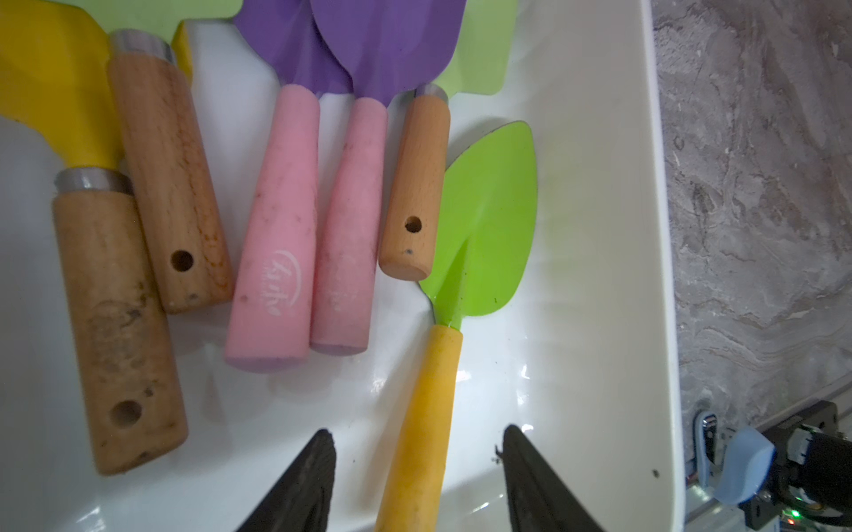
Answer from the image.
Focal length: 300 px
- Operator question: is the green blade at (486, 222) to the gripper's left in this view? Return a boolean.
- False
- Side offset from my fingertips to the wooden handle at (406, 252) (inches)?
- 0.2 in left.
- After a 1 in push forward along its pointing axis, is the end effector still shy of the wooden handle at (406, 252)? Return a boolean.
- True
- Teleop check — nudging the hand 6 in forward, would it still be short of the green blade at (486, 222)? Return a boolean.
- False
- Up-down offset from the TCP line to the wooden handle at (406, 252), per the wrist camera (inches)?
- 1.7 in up.
